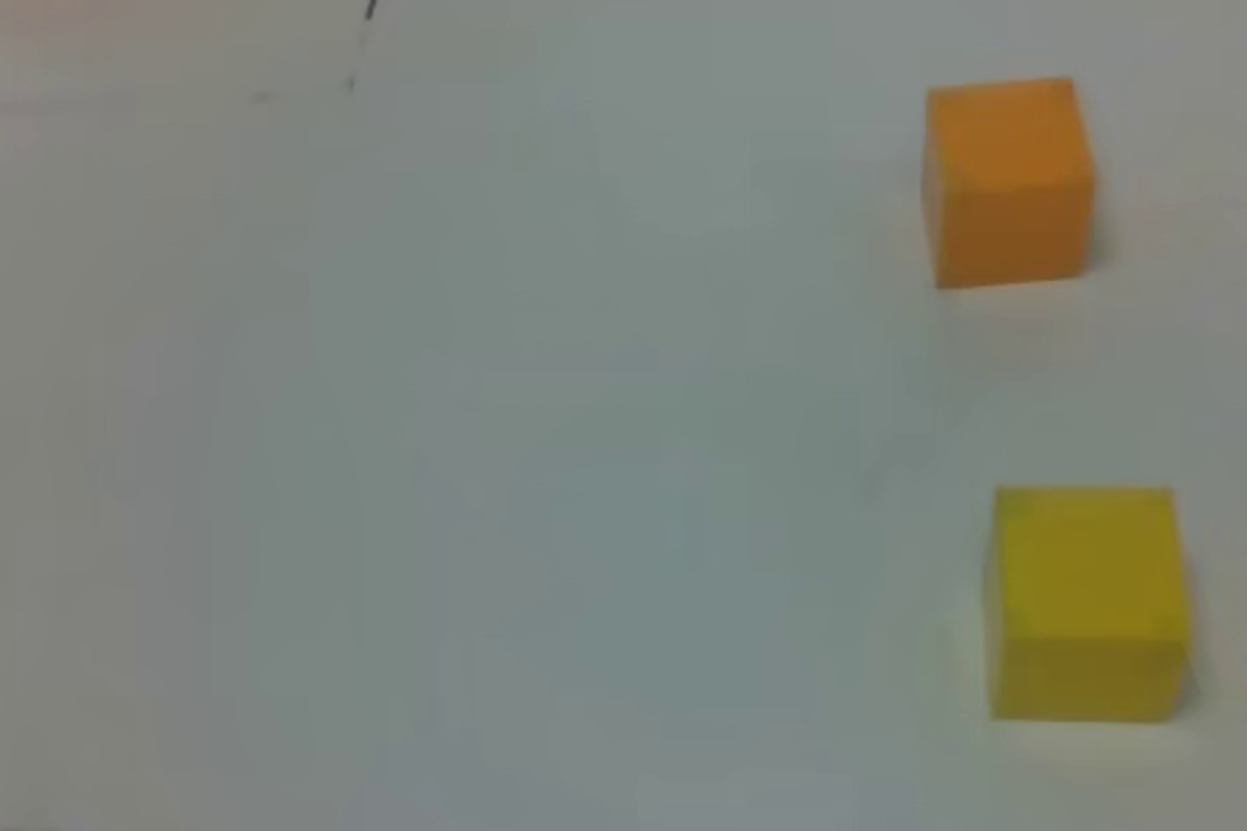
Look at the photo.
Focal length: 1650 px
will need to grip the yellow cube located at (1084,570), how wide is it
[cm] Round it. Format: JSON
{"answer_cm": 4}
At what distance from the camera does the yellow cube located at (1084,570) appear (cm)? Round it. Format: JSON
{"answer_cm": 35}
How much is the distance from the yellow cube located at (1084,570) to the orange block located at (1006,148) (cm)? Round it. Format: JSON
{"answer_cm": 13}
